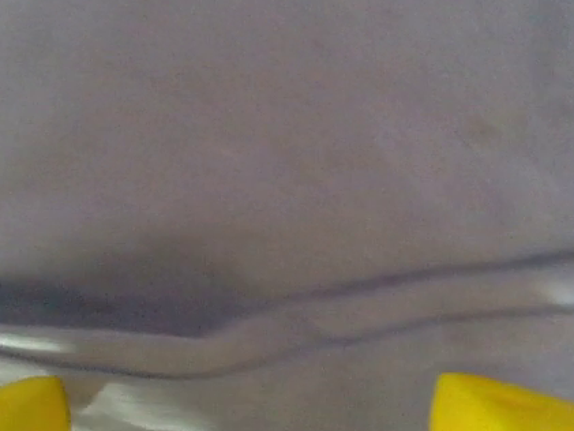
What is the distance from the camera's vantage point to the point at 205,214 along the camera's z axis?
0.101 meters

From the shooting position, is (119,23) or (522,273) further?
(522,273)

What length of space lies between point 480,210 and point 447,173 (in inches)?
0.40

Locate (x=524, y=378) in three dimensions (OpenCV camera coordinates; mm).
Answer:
(50, 35, 120)

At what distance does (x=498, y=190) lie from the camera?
4.08 inches

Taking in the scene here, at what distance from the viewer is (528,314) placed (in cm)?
11.4

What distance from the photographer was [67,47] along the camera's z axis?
0.291ft

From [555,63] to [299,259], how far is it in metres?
0.057

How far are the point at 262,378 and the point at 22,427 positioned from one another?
52mm

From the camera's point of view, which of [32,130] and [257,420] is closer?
[32,130]

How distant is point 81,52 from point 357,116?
0.164ft

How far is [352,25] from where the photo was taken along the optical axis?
9.1cm

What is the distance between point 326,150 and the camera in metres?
0.099

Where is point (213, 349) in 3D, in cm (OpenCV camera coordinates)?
(-1.5, 2.8, 11.2)

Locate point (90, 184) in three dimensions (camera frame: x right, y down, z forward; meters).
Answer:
(-0.037, -0.006, 0.098)

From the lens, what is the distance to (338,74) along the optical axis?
9.4 centimetres

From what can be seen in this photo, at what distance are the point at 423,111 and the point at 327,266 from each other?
3.4 centimetres

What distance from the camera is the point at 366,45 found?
0.092 meters

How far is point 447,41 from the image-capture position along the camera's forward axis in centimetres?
9.3
